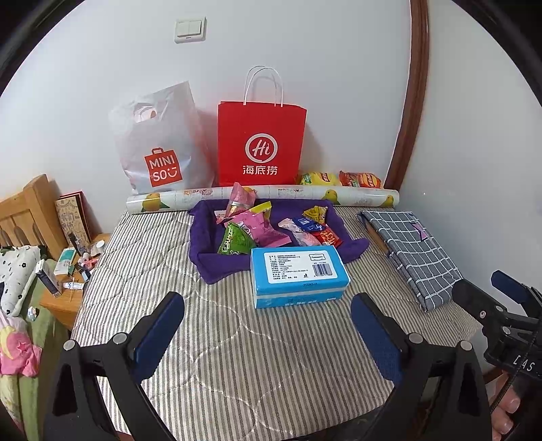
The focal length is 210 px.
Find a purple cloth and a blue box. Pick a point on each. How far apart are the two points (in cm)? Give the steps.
Purple cloth: at (213, 265), depth ≈ 36.2 cm
Blue box: at (287, 274), depth ≈ 31.8 cm
Offset in the image plane ≈ 12.7 cm
Depth offset = 36.2 - 31.8 = 4.4 cm
Distance = √(offset in the image plane² + depth offset²) = √(12.7² + 4.4²) = 13.4 cm
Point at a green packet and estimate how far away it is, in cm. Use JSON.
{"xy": [236, 242], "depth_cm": 35.8}
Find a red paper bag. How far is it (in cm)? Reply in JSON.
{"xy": [260, 136], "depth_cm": 49.2}
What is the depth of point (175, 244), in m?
0.43
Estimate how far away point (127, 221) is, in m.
0.47
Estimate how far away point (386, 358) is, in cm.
6.5
